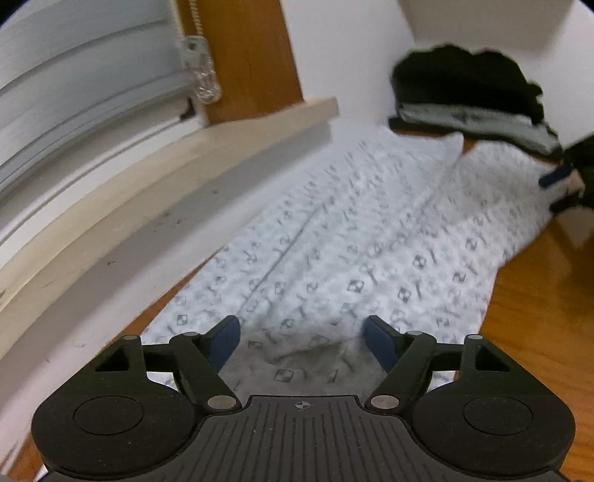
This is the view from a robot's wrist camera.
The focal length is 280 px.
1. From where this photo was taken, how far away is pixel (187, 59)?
23.8 cm.
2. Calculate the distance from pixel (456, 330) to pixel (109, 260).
28.0 cm.
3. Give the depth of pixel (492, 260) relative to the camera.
19.6 cm.
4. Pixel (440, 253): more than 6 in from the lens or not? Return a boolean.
True
